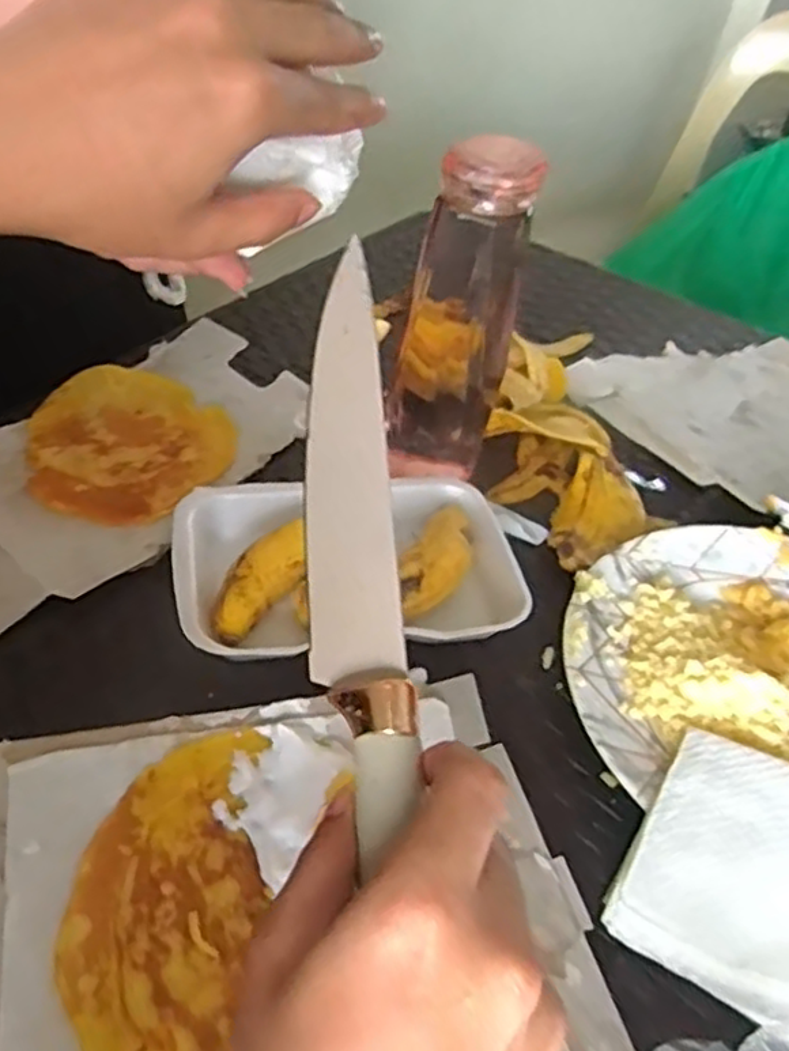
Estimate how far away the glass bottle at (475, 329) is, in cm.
47.0
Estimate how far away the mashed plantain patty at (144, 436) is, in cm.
52.6
